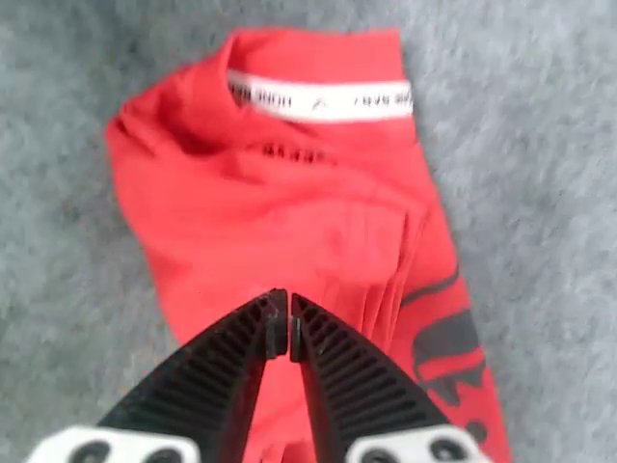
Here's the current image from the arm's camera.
| the point at (26,430)/the point at (255,131) farther from lens | The point at (26,430) |
| the red shirt located at (290,213)/the point at (80,398) farther from lens | The point at (80,398) |
| the point at (268,240)/the point at (363,416) farther from lens | The point at (268,240) |
| camera-to-point at (155,45) distance | 16.6 centimetres |
| true distance the red shirt located at (290,213) to the point at (400,26) | 8.0 centimetres |
| depth of the point at (400,26) | 16.1 centimetres |
| Euclidean distance the point at (363,416) to the point at (255,131) | 10.8 centimetres |
